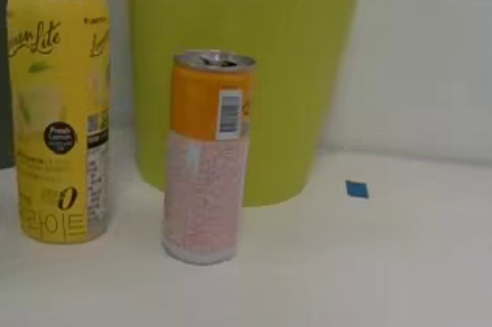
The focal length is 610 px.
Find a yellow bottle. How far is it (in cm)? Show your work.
Pixel: (56, 28)
Endpoints: (9, 78), (107, 74)
Apparent size = √((107 − 9)² + (78 − 74)²) = 98 px
Actual size ≈ 6.1 cm
Distance from the camera = focal length × actual size / apparent size = 610 × 6.1 / 98 = 38.0 cm
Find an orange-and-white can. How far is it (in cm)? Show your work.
Pixel: (209, 122)
Endpoints: (197, 264), (215, 49)
Apparent size = √((215 − 197)² + (264 − 49)²) = 216 px
Actual size ≈ 14.1 cm
Distance from the camera = focal length × actual size / apparent size = 610 × 14.1 / 216 = 39.8 cm
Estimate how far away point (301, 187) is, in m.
0.541
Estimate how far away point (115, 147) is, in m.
0.614
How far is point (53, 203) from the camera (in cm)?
41.0
